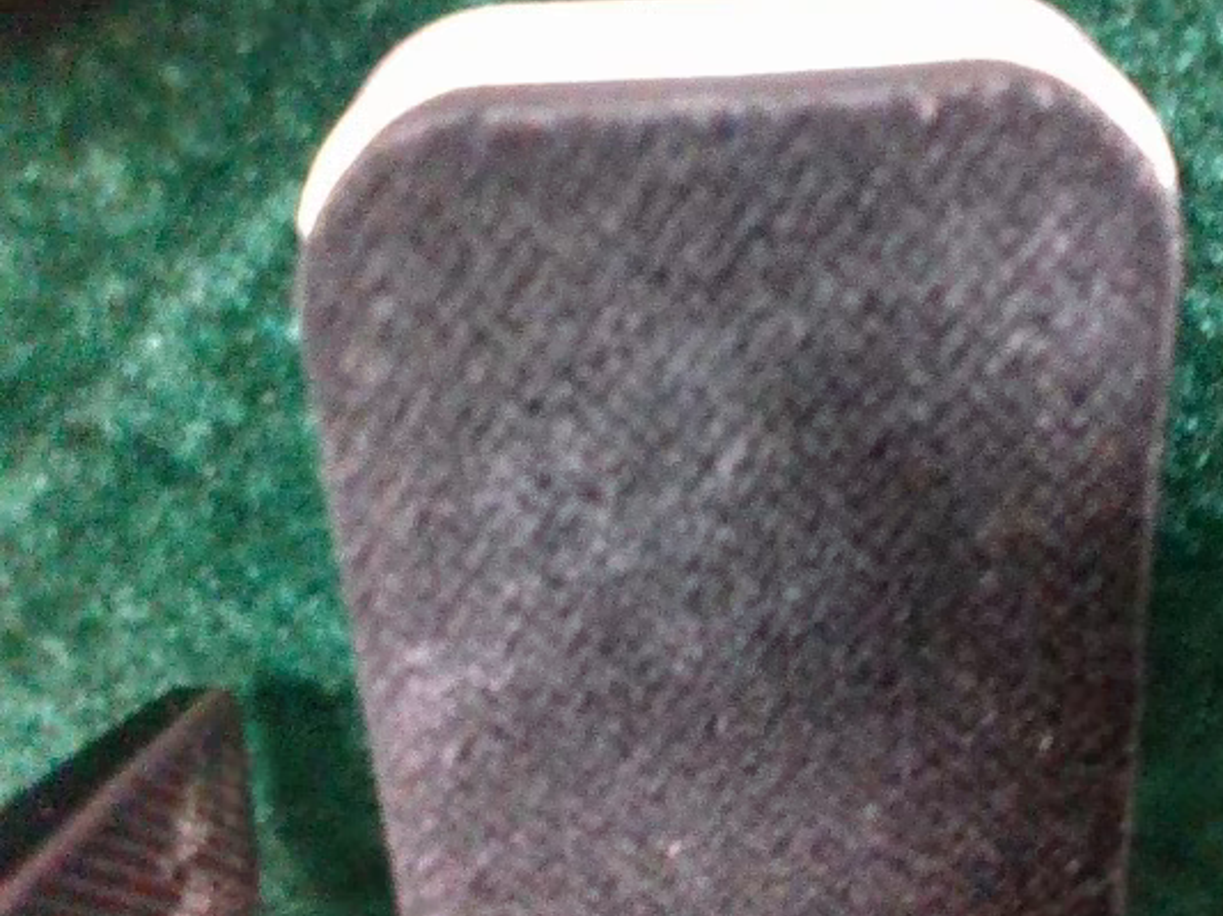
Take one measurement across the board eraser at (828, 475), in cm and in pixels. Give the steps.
Actual size: about 5.2 cm
Edge pixels: (324, 475), (1157, 475)
Apparent size = 1157 - 324 = 833 px
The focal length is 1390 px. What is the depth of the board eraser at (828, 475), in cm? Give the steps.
Depth = focal length * actual size / apparent size = 1390 * 5.2 / 833 = 8.7 cm
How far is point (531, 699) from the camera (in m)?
0.09
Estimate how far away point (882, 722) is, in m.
0.10
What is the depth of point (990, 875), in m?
0.10
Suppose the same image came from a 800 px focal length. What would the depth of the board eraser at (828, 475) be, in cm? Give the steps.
Depth = focal length * actual size / apparent size = 800 * 5.2 / 833 = 5.0 cm
